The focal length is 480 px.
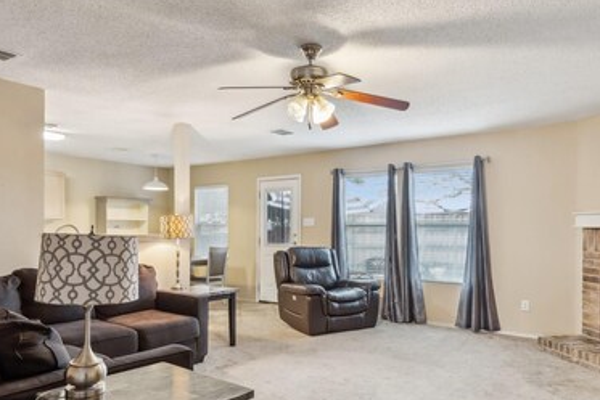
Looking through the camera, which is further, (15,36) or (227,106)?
(227,106)

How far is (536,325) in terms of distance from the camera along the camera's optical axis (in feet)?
17.2

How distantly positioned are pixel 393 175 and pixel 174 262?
9.95 ft

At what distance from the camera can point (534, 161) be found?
211 inches

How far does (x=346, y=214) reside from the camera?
685cm

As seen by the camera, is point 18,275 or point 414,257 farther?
point 414,257

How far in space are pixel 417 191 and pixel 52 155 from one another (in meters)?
5.47

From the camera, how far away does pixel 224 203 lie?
840cm

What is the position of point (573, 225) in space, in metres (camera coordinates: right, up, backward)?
(2.88, -0.28, -5.06)

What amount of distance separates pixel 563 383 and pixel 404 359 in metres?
1.28

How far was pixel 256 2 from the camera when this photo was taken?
2.52m

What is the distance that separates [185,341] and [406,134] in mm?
3576

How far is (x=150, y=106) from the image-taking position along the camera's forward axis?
4.63 metres

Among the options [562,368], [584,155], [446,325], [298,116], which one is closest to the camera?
[298,116]

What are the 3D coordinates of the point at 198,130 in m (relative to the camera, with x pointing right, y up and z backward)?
(-1.20, 0.80, -5.69)

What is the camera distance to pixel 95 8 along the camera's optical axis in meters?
2.62

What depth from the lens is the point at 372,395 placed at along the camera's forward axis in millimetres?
3302

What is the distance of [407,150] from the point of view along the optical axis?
633cm

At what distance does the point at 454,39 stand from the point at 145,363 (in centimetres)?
254

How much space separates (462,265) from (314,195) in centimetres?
239

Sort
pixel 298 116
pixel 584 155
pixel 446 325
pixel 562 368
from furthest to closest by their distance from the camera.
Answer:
1. pixel 446 325
2. pixel 584 155
3. pixel 562 368
4. pixel 298 116

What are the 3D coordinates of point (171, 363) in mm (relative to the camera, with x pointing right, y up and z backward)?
(-585, -747, -2108)
